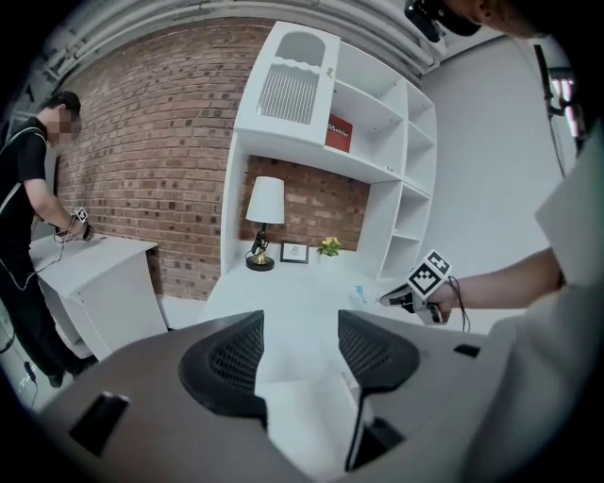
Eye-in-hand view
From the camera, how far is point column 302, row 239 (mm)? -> Roughly 852 mm.
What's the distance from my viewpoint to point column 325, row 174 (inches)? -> Roughly 30 in.
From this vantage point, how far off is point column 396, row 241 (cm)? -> Roughly 85 cm.
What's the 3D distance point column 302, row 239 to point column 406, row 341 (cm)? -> Roughly 81 cm.
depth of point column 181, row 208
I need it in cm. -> Roughly 65 cm.
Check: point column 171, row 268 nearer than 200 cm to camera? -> Yes.
